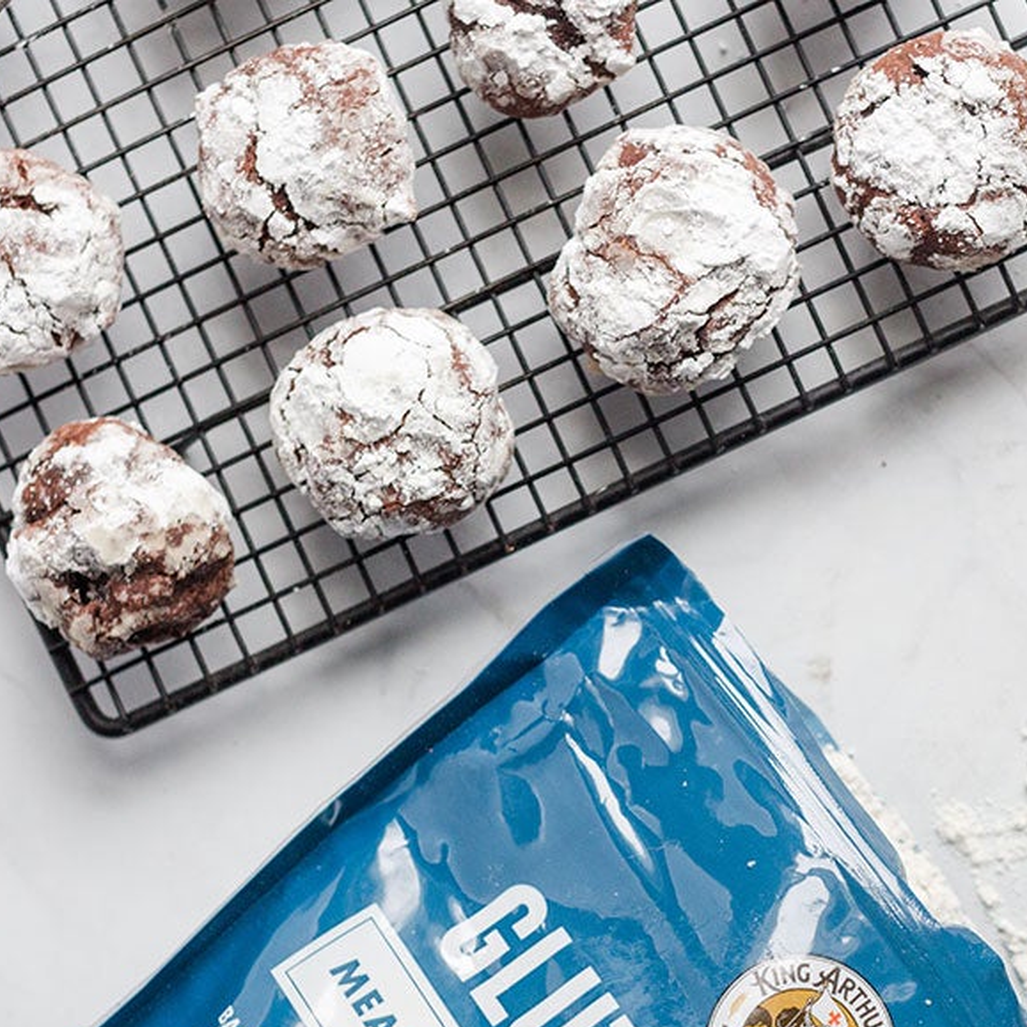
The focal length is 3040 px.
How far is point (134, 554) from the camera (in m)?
0.597
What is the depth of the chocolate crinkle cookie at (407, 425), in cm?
59.6
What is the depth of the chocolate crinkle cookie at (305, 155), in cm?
59.8
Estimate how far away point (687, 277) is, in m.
0.594
